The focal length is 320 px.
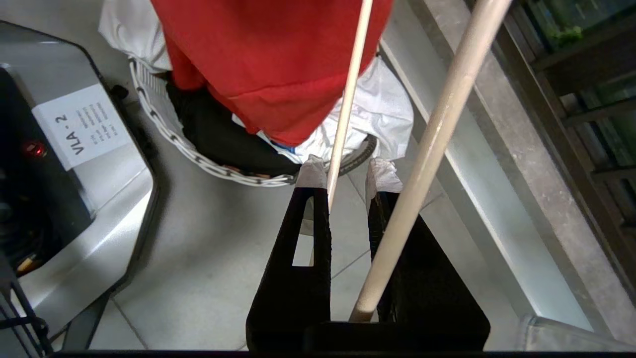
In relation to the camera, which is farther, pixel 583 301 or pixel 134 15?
pixel 583 301

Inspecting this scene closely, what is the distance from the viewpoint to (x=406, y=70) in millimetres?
829

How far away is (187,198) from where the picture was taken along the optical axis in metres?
0.708

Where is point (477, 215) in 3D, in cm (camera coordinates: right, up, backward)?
(42.8, -9.5, -87.8)

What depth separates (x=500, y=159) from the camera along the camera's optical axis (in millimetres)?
712

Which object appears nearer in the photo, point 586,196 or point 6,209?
point 6,209

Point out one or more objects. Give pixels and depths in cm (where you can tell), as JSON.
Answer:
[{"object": "laundry basket", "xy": [164, 129], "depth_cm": 42.9}, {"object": "hanger", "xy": [348, 99]}]

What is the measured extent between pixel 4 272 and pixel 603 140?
35.41 inches

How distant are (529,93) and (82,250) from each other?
33.33 inches

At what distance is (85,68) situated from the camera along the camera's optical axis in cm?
47.7

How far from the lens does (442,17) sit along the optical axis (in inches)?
25.72

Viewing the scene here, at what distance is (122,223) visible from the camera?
475 mm

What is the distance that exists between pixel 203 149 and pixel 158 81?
0.122 m

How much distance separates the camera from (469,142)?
771mm

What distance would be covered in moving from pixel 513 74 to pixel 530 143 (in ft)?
0.502

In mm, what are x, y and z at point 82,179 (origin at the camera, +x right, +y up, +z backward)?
(-347, 2, -462)

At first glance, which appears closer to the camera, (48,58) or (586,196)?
(48,58)

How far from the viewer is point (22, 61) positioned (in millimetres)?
452
